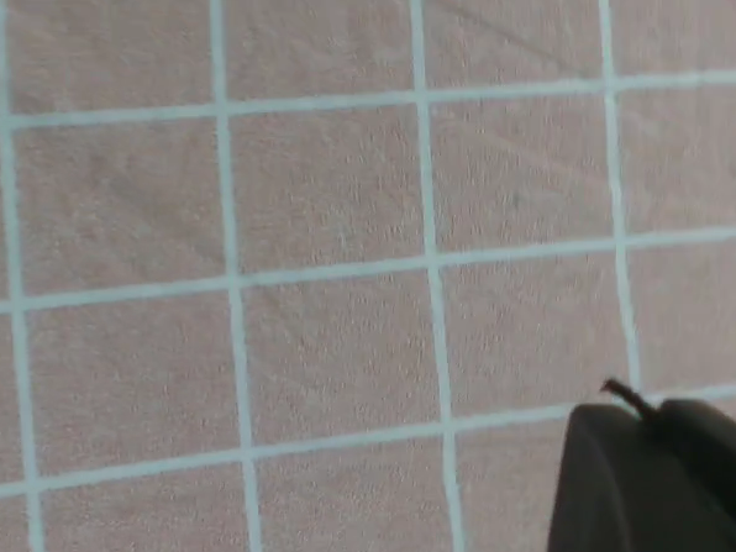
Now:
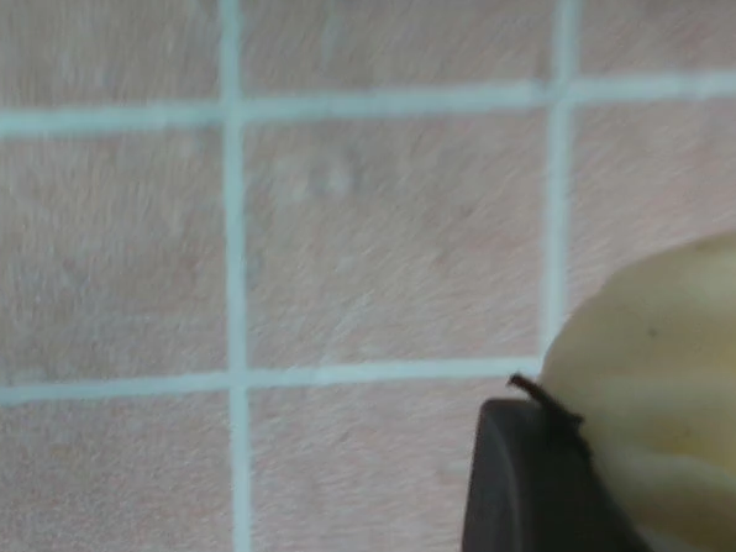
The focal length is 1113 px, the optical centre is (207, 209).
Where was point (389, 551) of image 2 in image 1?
out of view
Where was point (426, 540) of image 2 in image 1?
out of view
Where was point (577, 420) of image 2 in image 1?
on the gripper
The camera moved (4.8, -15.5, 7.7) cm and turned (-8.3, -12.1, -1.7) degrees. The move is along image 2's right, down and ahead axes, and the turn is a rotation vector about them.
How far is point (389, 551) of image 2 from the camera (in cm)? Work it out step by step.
Match in image 1: out of view, so can't triangulate
Estimated depth: about 16.7 cm
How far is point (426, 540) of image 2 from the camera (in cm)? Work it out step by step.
Match in image 1: out of view, so can't triangulate
Estimated depth: about 16.7 cm
